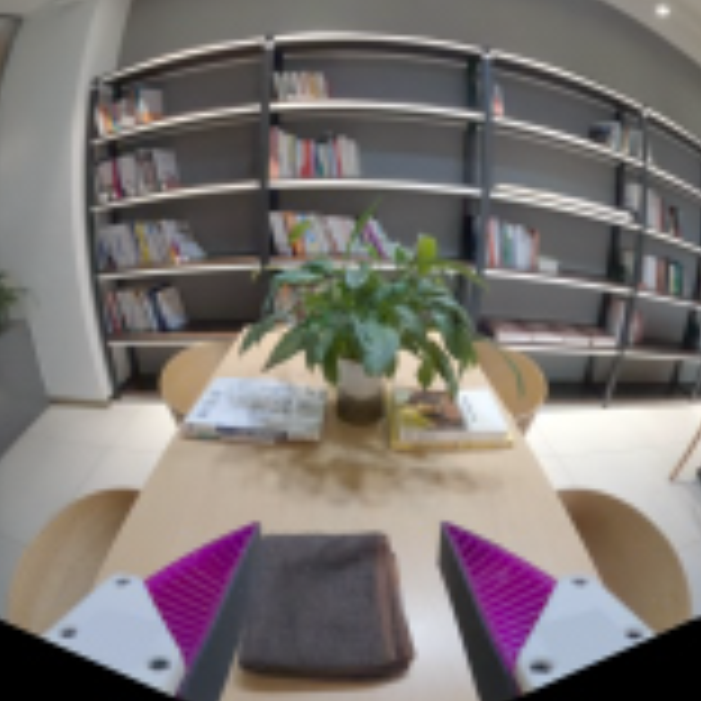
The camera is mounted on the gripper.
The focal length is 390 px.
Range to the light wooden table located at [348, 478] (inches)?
23.8 in

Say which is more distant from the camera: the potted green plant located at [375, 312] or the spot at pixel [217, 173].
the spot at pixel [217, 173]

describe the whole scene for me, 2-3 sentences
A light wooden table with chairs around it holds a folded dark cloth, two stacks of books or magazines and a leafy green plant in a pot. Behind it, open shelves partly filled with books run along a grey wall. Two gripper fingers with magenta ribbed inner parts reach in from the bottom of the frame.

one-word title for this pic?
Library

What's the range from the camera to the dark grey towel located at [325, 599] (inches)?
14.0 in

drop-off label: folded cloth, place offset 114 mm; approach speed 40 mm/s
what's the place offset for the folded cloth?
114 mm

